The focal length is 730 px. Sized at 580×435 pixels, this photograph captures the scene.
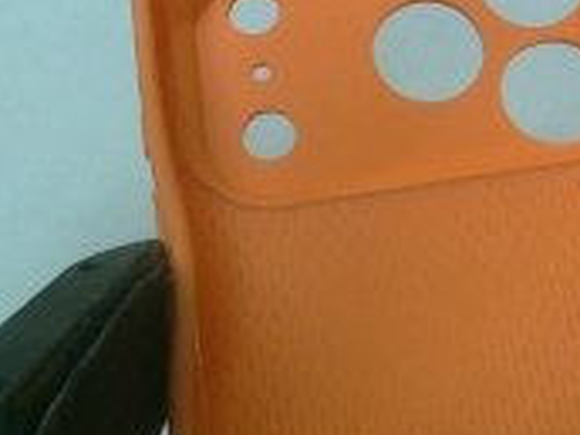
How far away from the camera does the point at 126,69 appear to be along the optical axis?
0.27m

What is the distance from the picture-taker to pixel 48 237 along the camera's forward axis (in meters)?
0.23

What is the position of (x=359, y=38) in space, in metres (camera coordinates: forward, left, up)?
(0.102, -0.010, 0.025)

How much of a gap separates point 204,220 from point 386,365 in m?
0.03

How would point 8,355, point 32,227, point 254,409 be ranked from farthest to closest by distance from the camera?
point 32,227
point 254,409
point 8,355

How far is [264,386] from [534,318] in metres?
0.03

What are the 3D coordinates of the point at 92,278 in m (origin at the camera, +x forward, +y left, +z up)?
(0.085, 0.021, -0.007)

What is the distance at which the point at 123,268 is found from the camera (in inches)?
3.38

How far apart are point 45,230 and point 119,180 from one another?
0.03 m

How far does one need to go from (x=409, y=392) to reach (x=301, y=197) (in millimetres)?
29

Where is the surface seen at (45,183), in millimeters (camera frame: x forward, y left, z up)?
(247, 77, 11)

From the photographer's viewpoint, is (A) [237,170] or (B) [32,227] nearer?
(A) [237,170]

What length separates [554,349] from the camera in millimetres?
87

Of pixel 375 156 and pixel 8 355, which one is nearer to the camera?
pixel 8 355

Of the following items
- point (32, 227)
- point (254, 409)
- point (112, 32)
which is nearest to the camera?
point (254, 409)

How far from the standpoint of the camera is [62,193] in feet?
0.80

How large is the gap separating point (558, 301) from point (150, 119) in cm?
5.6

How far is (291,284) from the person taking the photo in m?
0.09

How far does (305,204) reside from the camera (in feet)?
0.32

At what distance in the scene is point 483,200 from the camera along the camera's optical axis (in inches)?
3.68

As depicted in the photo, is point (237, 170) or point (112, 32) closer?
point (237, 170)

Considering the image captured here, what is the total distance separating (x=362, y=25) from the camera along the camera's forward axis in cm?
10.3
